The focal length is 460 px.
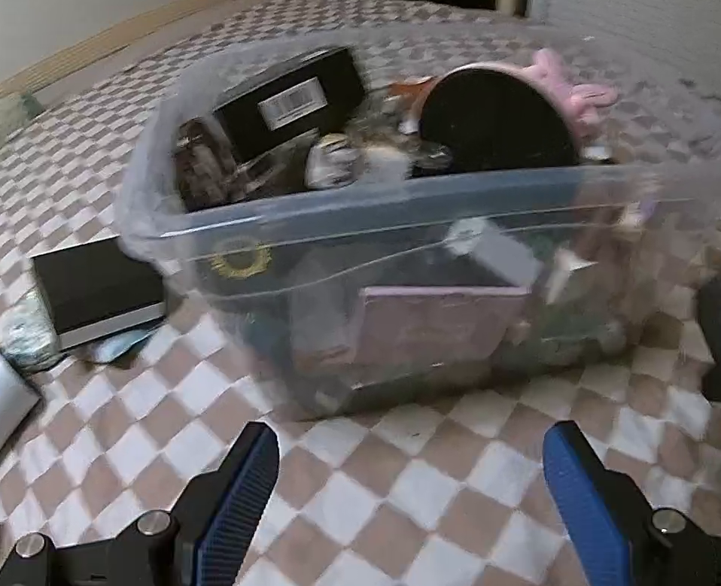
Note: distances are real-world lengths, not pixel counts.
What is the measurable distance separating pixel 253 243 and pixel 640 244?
0.219m

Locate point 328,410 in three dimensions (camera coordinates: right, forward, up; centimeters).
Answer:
(-2.4, 32.6, -8.4)

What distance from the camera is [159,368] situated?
0.366 metres

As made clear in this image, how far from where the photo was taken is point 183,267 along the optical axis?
209mm

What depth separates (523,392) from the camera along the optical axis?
324mm

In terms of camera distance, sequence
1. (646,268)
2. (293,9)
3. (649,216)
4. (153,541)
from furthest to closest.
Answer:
(293,9)
(646,268)
(649,216)
(153,541)

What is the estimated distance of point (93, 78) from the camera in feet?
2.992

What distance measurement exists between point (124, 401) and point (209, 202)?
201mm

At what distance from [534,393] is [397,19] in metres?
0.983

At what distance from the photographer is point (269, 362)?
27.3 cm

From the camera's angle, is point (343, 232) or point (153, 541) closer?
point (153, 541)

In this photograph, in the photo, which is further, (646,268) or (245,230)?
(646,268)

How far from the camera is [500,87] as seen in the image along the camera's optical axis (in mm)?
200

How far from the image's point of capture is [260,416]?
0.333m

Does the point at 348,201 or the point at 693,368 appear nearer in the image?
the point at 348,201

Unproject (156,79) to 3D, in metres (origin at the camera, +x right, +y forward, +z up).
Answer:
(-0.445, 0.847, 0.455)

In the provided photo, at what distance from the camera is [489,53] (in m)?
0.364

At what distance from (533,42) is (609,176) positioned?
259 mm

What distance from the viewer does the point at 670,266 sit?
0.875 feet

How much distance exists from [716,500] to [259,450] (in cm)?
31.8

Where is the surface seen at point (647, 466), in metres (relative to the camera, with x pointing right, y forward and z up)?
(0.198, 0.261, -0.121)

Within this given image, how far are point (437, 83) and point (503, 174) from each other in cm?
7.3

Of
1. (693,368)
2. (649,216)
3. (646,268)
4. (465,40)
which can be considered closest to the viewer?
(649,216)
